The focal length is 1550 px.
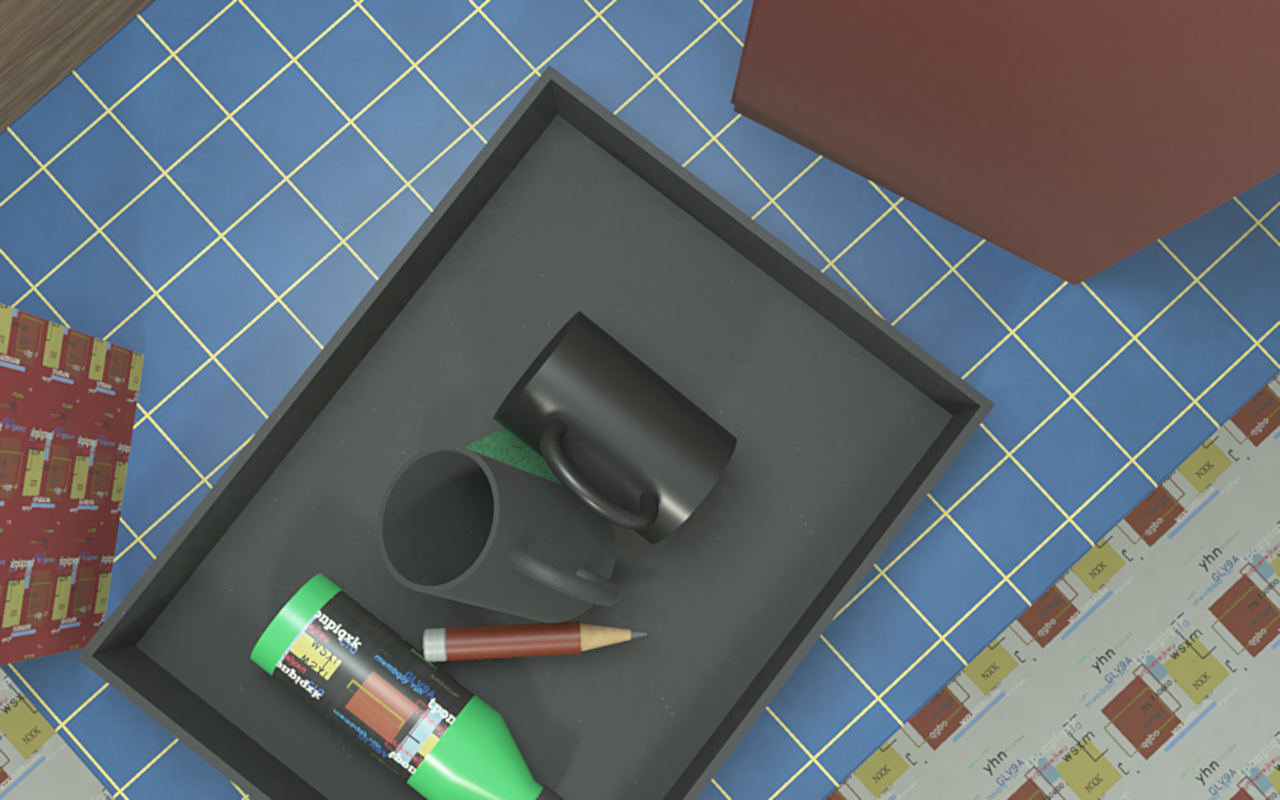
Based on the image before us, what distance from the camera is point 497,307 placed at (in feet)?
2.94

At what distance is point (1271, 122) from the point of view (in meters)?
0.58

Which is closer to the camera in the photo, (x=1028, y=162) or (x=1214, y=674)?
(x=1028, y=162)

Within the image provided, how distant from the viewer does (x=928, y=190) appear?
2.850ft

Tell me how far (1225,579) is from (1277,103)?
1.19 meters

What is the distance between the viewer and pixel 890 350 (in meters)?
0.85

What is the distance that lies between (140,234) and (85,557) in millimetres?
193

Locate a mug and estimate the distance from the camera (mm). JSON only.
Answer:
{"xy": [616, 431], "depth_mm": 784}

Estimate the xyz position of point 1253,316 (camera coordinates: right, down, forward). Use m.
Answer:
(0.357, -0.049, 0.901)

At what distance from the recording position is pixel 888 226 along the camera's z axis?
0.91m

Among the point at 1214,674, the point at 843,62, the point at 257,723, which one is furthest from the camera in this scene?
the point at 1214,674

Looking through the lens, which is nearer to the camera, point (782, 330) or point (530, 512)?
point (530, 512)

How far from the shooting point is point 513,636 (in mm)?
838

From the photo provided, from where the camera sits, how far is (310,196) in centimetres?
90.5

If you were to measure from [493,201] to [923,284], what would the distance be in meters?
0.26

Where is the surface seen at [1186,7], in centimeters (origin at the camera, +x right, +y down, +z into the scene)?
(18.6, -13.4, 52.9)

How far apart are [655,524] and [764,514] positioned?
0.11m

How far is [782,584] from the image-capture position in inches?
34.81
